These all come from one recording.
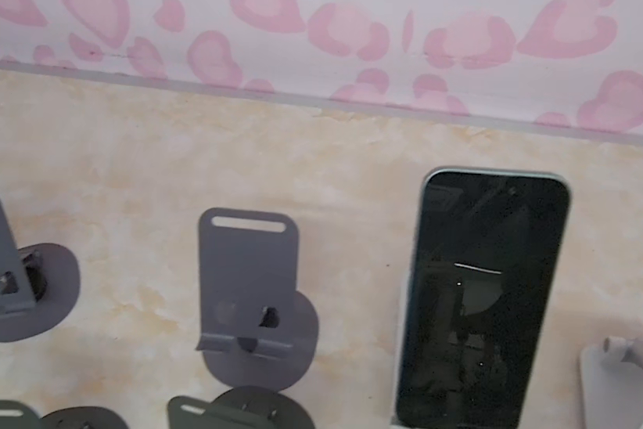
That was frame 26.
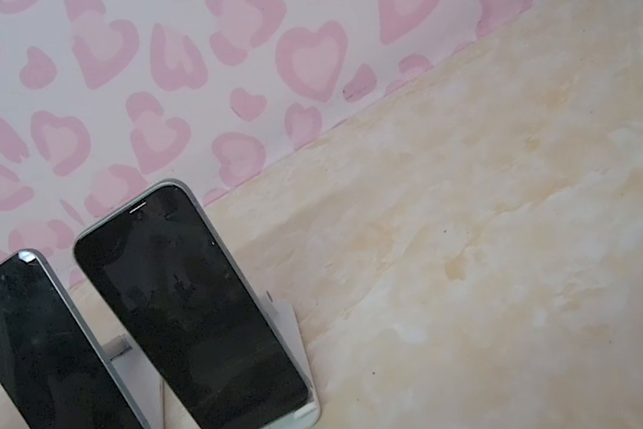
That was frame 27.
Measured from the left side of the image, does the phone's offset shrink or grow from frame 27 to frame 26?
grow

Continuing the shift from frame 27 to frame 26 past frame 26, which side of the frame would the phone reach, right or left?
right

